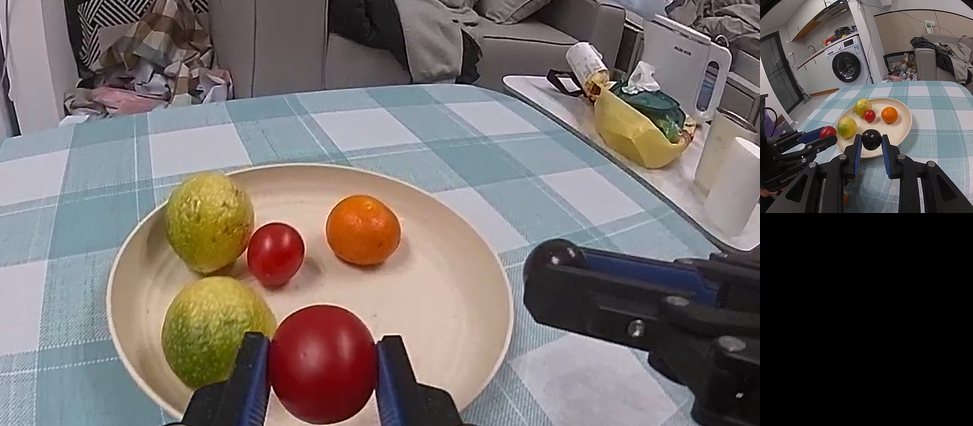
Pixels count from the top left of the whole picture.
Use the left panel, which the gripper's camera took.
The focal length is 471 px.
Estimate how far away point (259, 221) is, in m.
0.325
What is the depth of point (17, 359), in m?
0.224
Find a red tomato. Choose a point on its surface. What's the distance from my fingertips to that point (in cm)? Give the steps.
Where the fingertips would meet: pixel (321, 349), depth ≈ 13.1 cm
Red tomato: pixel (322, 373), depth ≈ 10.9 cm
Forward = object depth - fingertip depth = 10.9 - 13.1 = -2.2 cm
Right of the fingertips ≈ 0.0 cm
Down from the fingertips ≈ 0.1 cm
Straight-line distance = √(forward² + right² + down²) = √((-2.2)² + 0.0² + 0.1²) = 2.2 cm
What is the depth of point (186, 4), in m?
1.698
